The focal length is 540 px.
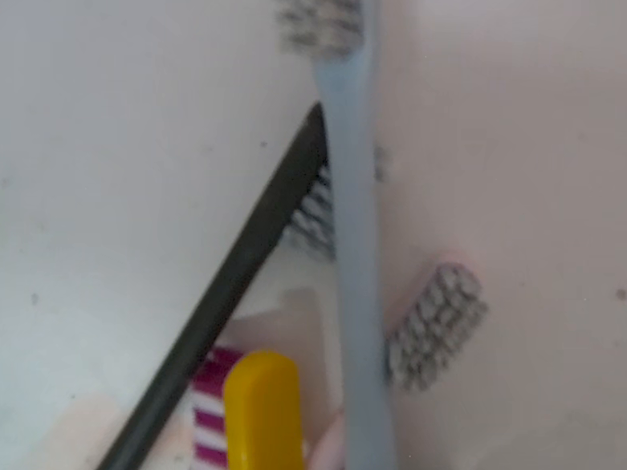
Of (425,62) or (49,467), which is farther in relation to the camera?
(49,467)

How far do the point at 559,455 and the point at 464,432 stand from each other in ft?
0.058

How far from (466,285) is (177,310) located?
5.1 cm

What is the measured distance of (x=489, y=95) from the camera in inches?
3.30

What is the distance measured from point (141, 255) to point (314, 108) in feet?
0.127

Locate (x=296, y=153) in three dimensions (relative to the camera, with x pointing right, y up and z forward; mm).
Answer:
(-2, 12, 87)

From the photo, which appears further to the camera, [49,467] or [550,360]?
[49,467]

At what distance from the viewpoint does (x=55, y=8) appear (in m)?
0.093

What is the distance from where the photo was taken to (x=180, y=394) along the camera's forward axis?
0.100 m

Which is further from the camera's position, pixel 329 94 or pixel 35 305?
pixel 35 305

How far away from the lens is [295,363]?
0.094 m

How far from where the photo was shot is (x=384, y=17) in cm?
8.4

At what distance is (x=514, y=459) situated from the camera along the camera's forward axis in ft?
0.312

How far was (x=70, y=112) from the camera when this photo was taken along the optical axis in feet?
0.316

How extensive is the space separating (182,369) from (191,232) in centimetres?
2.2

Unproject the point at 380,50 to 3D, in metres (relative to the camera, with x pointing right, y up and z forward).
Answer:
(0.011, 0.027, 0.083)

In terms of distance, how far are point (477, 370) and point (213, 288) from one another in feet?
0.156

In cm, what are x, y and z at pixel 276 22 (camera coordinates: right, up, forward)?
(-0.5, 3.2, 8.7)

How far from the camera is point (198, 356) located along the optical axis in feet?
0.321

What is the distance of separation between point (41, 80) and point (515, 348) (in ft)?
0.296

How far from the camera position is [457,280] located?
3.53 inches
